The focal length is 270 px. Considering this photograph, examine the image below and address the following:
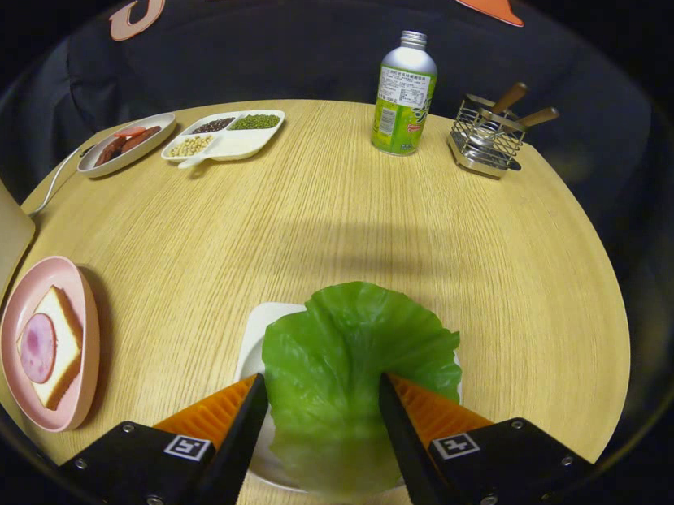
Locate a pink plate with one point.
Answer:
(88, 336)

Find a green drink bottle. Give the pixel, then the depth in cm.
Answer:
[404, 96], 22.4 cm

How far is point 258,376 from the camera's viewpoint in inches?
5.15

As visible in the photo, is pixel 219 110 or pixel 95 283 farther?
pixel 219 110

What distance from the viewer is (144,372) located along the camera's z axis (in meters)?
0.138

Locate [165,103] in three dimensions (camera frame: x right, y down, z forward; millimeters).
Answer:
(-520, -555, 575)

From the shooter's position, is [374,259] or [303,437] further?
[374,259]

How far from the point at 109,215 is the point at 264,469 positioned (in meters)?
0.346

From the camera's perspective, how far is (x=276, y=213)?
23.9 cm

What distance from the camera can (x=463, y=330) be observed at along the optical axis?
0.571 ft

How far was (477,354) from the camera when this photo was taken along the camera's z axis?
162mm

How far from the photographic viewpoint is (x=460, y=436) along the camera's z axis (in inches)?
2.45

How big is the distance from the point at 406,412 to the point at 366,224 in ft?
0.584

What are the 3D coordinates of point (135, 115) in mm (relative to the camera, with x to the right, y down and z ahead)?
(-711, -597, 626)

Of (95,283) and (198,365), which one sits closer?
(198,365)

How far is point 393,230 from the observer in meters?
0.231

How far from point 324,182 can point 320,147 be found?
83 mm

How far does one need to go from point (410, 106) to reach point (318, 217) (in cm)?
17.1

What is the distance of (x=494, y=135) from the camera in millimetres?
254

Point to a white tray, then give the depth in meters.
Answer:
[258,325], 0.161 meters

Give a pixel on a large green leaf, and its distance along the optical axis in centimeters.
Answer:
[350, 351], 13.9 centimeters
